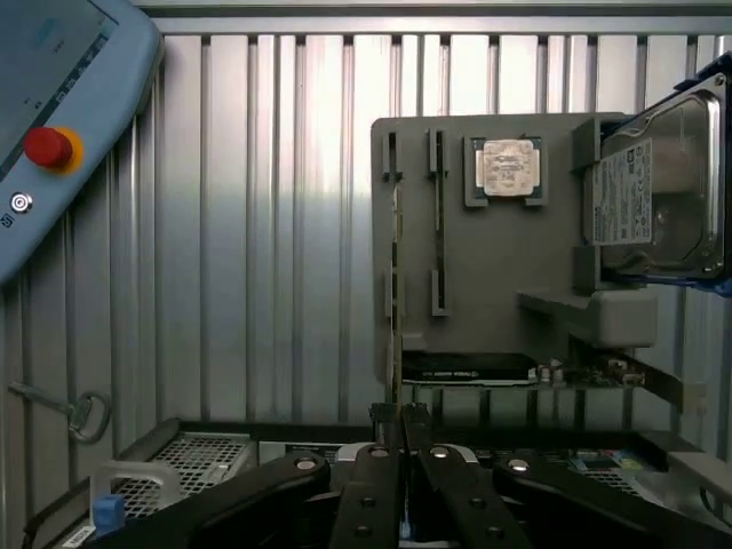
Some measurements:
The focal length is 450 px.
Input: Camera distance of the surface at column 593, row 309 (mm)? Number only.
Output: 238
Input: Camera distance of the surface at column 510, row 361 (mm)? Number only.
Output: 313
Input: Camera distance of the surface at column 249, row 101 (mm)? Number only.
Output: 375
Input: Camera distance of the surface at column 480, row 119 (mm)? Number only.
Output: 361
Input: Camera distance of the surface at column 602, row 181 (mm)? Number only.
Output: 322
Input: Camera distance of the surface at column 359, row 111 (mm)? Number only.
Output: 371
